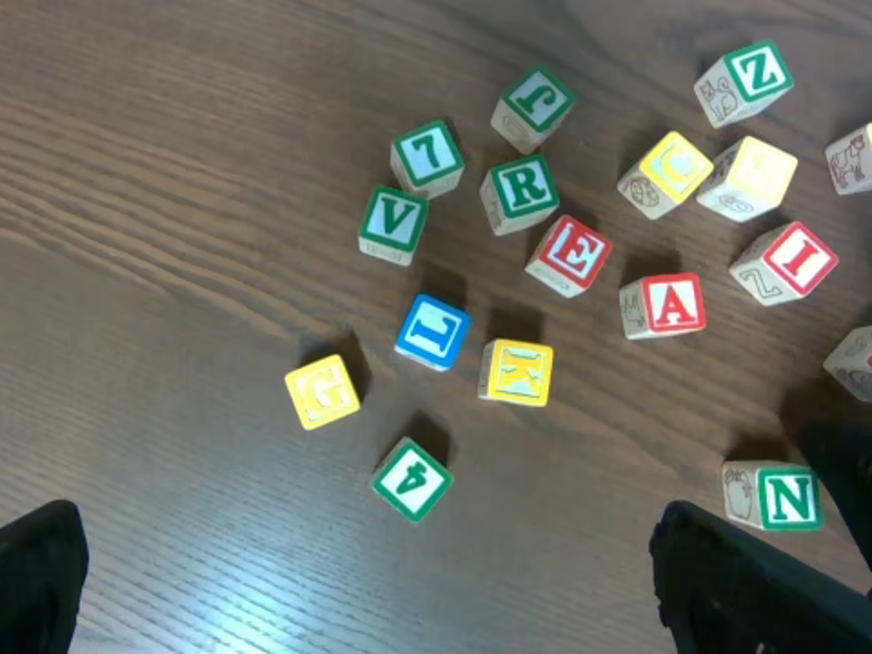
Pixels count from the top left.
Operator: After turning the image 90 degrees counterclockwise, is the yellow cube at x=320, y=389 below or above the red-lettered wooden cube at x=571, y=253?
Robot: Below
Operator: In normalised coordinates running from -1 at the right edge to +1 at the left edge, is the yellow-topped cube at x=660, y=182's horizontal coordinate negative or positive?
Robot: Negative
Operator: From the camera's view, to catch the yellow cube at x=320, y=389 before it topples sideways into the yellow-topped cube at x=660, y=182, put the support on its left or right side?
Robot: Right
